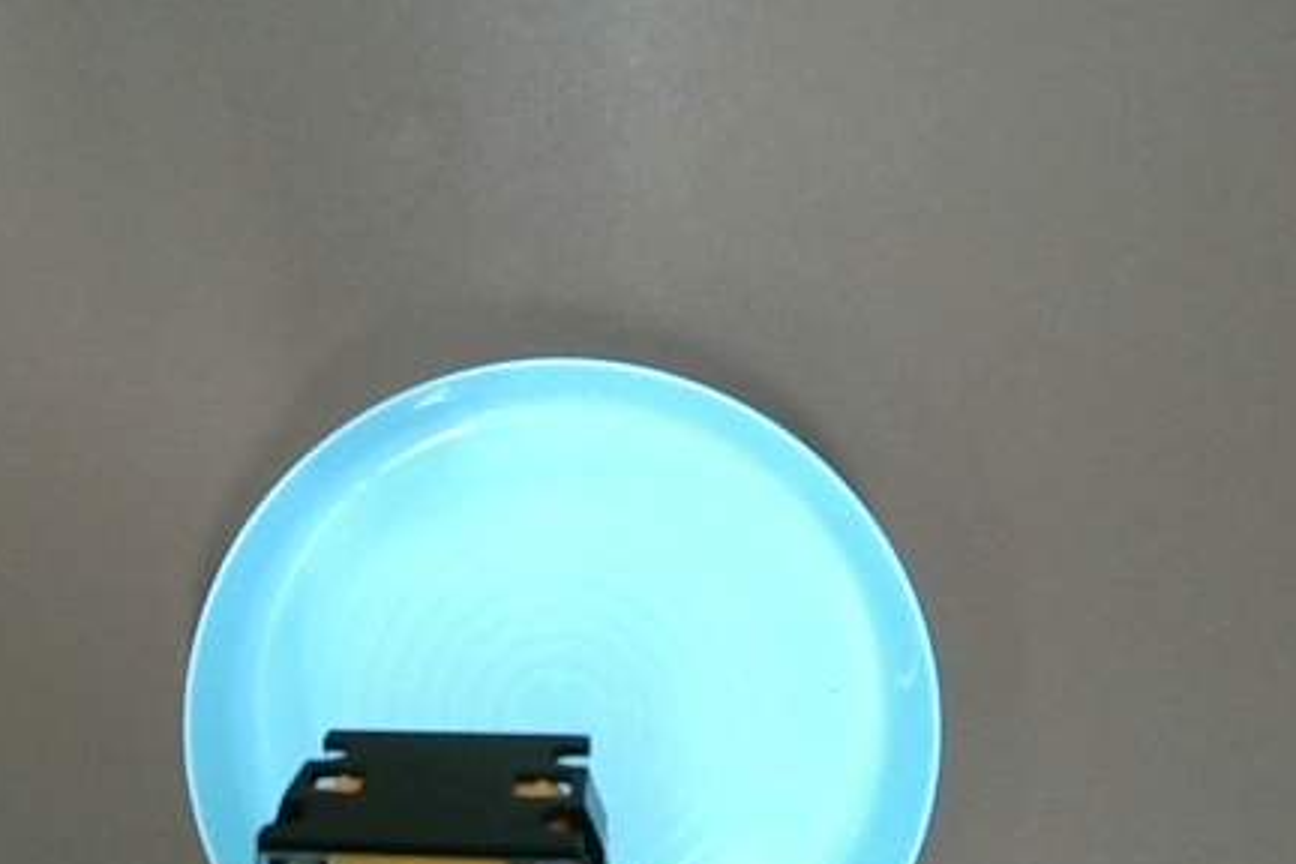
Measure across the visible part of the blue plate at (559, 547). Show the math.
Real span ≈ 18.2 cm
Opposite edges: (211, 588), (937, 736)
Span in pixels = √((937 − 211)² + (736 − 588)²) = 741 px
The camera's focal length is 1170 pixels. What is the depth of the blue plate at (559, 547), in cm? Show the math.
Distance = focal length × real span / span in pixels = 1170 × 18.2 / 741 = 28.7 cm
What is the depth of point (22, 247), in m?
0.29
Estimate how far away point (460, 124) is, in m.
0.29
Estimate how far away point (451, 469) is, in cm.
29.3
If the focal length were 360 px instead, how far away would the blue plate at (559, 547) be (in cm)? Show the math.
Distance = focal length × real span / span in pixels = 360 × 18.2 / 741 = 8.8 cm
